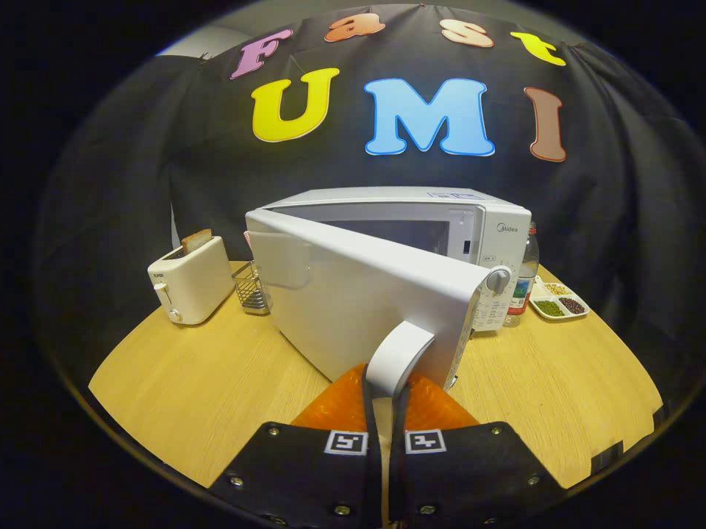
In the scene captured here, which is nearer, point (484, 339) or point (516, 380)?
point (516, 380)

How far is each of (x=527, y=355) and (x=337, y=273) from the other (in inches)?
13.57

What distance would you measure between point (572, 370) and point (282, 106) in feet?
3.416

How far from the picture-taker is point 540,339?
0.307 metres

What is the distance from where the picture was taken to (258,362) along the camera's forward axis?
1.140 ft

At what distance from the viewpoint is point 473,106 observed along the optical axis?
0.457 meters

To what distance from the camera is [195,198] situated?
0.772 meters

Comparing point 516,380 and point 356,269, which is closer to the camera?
point 356,269

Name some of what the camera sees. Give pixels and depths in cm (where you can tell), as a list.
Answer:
- white toaster (192,283): 45.1 cm
- curved white door handle (398,356): 11.4 cm
- bottle (523,275): 31.5 cm
- small wire basket (252,288)
- round wooden table (203,389): 28.4 cm
- white microwave (490,227): 26.6 cm

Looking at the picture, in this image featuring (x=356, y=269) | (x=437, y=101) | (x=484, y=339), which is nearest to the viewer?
(x=356, y=269)

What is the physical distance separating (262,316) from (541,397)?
53.4 centimetres

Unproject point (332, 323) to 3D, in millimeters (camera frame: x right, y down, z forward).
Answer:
(-18, 58, 202)

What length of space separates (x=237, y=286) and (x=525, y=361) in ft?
1.950

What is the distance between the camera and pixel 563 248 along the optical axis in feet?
1.780

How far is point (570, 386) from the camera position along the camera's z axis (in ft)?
0.644

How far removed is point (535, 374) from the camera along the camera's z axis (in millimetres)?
243

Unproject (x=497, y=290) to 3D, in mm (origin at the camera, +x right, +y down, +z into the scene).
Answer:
(207, 42, 301)

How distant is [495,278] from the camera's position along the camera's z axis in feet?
0.963
